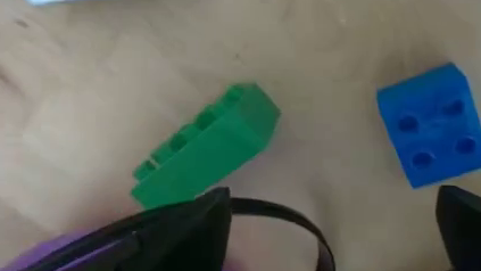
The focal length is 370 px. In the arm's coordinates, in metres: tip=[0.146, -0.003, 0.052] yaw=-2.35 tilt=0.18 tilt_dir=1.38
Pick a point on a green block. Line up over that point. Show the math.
Green block: pixel (210, 144)
Spot straight below the gripper: (342, 119)
Gap right in the image ≈ -0.050 m
Gap up in the image ≈ -0.001 m
Image right, in the arm's axes = (cos(yaw), sin(yaw)) = (cos(-2.35), sin(-2.35)) = (-0.703, -0.711)
Image up, in the arm's axes = (-sin(yaw), cos(yaw)) = (0.711, -0.703)
Move = gap right · image right + gap up · image up = -0.050 · (-0.703, -0.711) + (-0.001) · (0.711, -0.703) = (0.034, 0.036) m
Target = tip + move = (0.146, -0.003) + (0.034, 0.036) = (0.180, 0.033) m
Distance to move = √(0.034² + 0.036²) = 0.050 m
Lined up already (within 0.02 m)? 0.050 ≥ 0.02, so no
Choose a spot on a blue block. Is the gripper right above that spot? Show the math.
Blue block: pixel (433, 125)
Spot straight below the gripper: (342, 119)
Gap right in the image ≈ 0.034 m
Gap up in the image ≈ 0.007 m
Image right, in the arm's axes = (cos(yaw), sin(yaw)) = (cos(-2.35), sin(-2.35)) = (-0.703, -0.711)
Image up, in the arm's axes = (-sin(yaw), cos(yaw)) = (0.711, -0.703)
Move = gap right · image right + gap up · image up = 0.034 · (-0.703, -0.711) + 0.007 · (0.711, -0.703) = (-0.019, -0.029) m
Target = tip + move = (0.146, -0.003) + (-0.019, -0.029) = (0.127, -0.032) m
Distance to move = √((-0.019)² + (-0.029)²) = 0.035 m
Lined up (within 0.02 m)? 0.035 ≥ 0.02, so no
